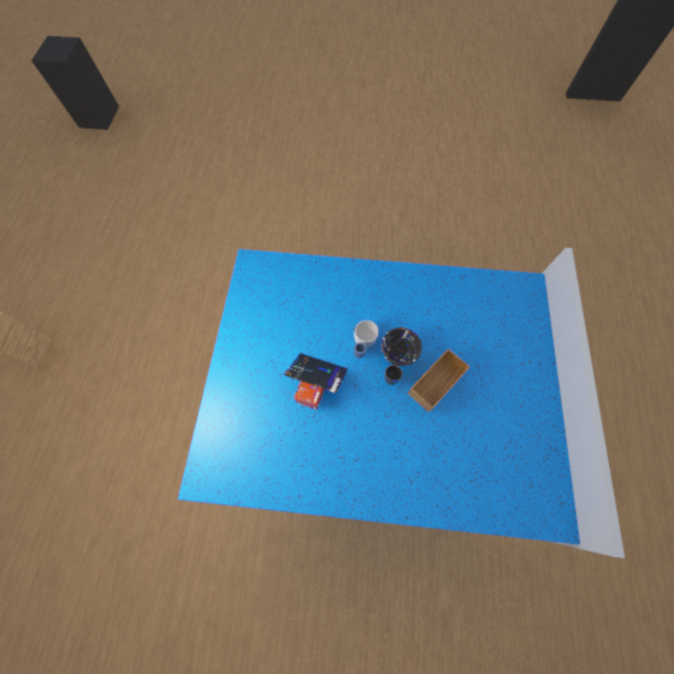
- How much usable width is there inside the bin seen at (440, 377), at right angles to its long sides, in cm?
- 7.7 cm
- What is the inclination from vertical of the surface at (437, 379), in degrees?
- 90 deg
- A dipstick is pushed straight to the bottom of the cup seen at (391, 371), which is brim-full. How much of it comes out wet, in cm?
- 5.3 cm
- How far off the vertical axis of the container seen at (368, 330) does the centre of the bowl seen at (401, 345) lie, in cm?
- 11.8 cm
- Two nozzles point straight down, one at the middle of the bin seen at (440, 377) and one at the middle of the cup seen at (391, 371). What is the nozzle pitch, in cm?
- 13.9 cm
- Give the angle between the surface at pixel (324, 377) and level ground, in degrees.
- 42 deg
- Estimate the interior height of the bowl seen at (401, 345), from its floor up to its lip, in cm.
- 5.9 cm
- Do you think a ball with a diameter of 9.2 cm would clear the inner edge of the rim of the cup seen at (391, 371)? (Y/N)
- N
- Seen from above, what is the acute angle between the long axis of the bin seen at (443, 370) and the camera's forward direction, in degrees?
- 46 deg
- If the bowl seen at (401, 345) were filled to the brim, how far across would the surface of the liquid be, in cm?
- 11.4 cm
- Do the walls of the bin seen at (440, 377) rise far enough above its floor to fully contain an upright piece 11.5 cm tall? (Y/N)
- N
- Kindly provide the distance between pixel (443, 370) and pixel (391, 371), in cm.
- 16.4 cm
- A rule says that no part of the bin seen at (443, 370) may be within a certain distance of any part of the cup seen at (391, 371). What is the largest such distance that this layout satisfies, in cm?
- 4.1 cm
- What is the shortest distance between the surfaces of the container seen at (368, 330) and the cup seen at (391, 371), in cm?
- 9.7 cm
